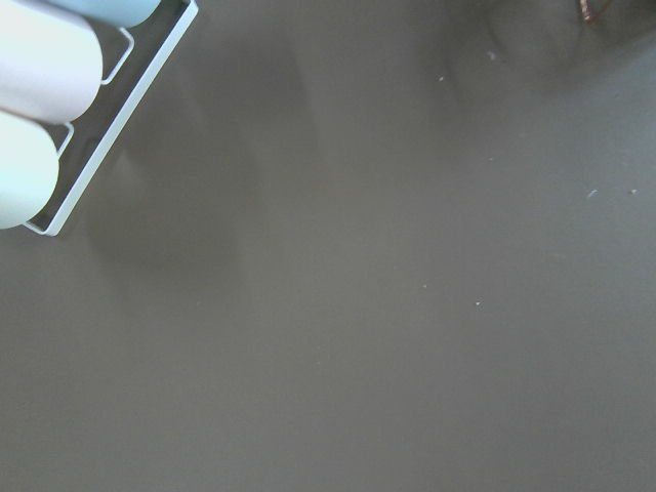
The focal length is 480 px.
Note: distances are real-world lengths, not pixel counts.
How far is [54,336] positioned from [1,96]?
18.7 centimetres

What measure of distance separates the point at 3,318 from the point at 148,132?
18.5 centimetres

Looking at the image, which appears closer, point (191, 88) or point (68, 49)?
point (68, 49)

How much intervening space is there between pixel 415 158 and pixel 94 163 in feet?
0.84

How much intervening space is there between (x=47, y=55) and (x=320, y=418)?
11.70 inches

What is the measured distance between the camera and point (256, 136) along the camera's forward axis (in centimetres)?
38.2

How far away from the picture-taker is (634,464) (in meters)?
0.35

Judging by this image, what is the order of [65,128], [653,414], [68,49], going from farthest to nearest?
[65,128], [653,414], [68,49]

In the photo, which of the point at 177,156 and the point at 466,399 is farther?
the point at 177,156

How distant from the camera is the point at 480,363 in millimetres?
360

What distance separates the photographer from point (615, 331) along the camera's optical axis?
36.0 cm

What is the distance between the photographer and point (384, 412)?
35.8 cm

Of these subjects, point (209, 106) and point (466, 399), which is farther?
point (209, 106)

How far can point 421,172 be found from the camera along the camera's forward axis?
1.234 feet

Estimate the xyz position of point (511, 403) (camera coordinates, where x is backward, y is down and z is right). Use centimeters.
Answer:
(-35.7, 11.6, 13.7)

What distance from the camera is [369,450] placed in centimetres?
35.6

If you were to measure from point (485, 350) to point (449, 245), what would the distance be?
0.08 m

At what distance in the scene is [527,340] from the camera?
14.22 inches

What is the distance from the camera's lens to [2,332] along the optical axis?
1.220ft

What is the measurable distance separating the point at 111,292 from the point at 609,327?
1.259 feet

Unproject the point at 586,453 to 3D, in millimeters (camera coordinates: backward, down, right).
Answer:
(-352, 152, 191)

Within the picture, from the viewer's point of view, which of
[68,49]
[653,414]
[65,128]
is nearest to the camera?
[68,49]

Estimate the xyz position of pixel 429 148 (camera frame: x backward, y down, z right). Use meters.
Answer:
(-0.378, -0.080, 0.080)
